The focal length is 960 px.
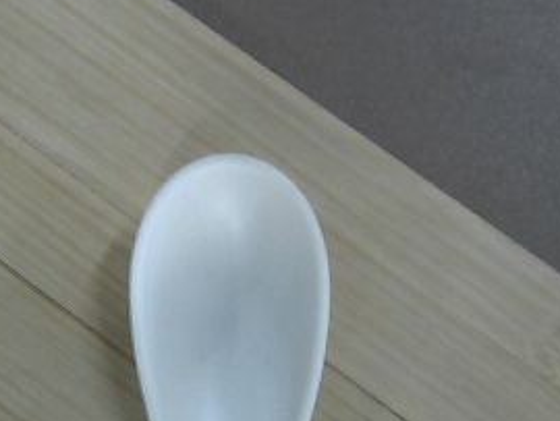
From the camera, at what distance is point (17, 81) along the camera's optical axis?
19.1 centimetres

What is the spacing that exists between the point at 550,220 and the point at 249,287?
7.3 centimetres

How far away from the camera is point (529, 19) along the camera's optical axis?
0.701 ft

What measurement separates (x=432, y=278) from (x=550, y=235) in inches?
1.31

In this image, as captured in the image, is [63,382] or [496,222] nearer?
[63,382]

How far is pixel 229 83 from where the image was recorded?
19.3 cm

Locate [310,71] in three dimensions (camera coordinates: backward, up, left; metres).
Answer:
(-0.210, 0.030, -0.006)

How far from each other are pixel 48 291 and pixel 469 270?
0.083 m

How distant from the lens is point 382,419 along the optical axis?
187 millimetres

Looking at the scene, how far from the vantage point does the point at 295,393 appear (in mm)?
173

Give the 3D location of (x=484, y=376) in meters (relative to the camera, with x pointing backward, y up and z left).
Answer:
(-0.189, -0.032, -0.039)

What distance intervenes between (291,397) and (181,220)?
0.123 ft

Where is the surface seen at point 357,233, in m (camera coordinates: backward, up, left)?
(-0.191, -0.005, -0.015)

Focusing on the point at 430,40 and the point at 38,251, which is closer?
the point at 38,251

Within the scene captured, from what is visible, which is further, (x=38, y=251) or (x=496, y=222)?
(x=496, y=222)

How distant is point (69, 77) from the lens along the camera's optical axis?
0.192m

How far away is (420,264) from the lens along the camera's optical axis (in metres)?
0.191

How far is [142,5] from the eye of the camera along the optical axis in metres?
0.195

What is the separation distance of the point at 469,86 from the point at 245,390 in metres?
0.085

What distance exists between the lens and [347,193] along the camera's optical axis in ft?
0.629
